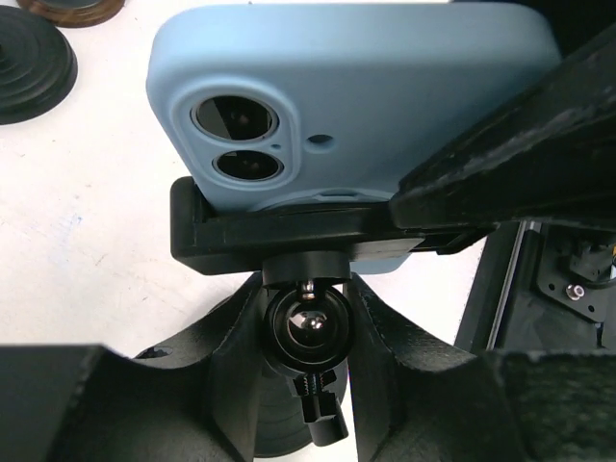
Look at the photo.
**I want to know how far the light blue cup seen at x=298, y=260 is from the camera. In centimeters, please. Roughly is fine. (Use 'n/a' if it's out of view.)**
n/a

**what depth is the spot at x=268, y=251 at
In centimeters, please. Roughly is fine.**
11 cm

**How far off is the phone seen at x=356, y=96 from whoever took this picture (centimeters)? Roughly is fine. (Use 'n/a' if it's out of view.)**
7 cm

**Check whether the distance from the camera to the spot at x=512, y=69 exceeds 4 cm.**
yes

